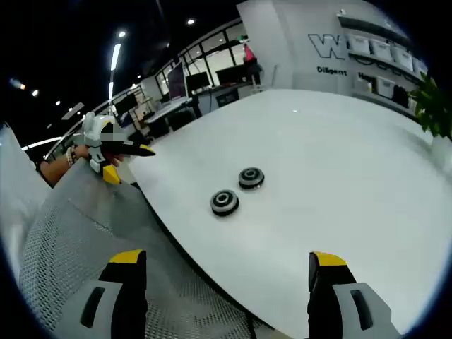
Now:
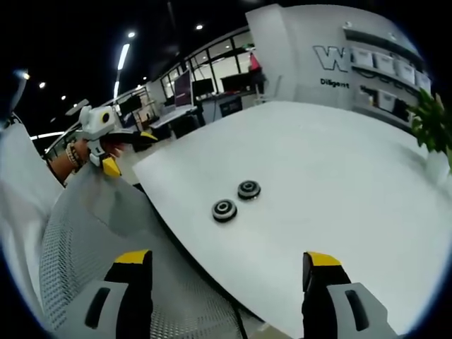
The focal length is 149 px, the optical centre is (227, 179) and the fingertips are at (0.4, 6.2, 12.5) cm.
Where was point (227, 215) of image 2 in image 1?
[227, 208]
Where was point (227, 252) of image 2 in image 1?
[227, 249]
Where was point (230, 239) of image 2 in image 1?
[231, 234]
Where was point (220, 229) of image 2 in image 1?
[220, 224]
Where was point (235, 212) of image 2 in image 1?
[237, 204]
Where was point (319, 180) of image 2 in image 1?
[324, 169]
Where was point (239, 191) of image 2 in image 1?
[240, 179]
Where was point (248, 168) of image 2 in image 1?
[248, 156]
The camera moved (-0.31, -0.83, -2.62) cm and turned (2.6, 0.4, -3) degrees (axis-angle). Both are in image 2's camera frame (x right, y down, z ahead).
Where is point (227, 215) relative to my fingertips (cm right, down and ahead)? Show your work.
Same point in image 1: (227, 208)
Lens distortion: small
Without the rotation = (227, 208) rotated by (-2.6, -0.4, 3) degrees = (224, 215)
Shift in x = 224 − 227 = -3 px, too small to triangulate
Depth ≈ 23.9 cm
Right of the camera ≈ -0.1 cm
Down from the camera ≈ 6.0 cm
From the fingertips = (right, down, depth) − fingertips = (-0.1, 6.0, 23.9) − (0.4, 6.2, 12.5) = (-0.5, -0.2, 11.4) cm
Between the fingers? no
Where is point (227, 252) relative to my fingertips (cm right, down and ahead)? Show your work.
Same point in image 1: (227, 249)
Lens distortion: small
Without the rotation = (227, 249) rotated by (-2.6, -0.4, 3) degrees = (222, 257)
Shift in x = 222 − 227 = -5 px, too small to triangulate
Depth ≈ 20.2 cm
Right of the camera ≈ -0.1 cm
Down from the camera ≈ 10.8 cm
From the fingertips = (right, down, depth) − fingertips = (-0.1, 10.8, 20.2) − (0.4, 6.2, 12.5) = (-0.5, 4.6, 7.7) cm
Between the fingers? no
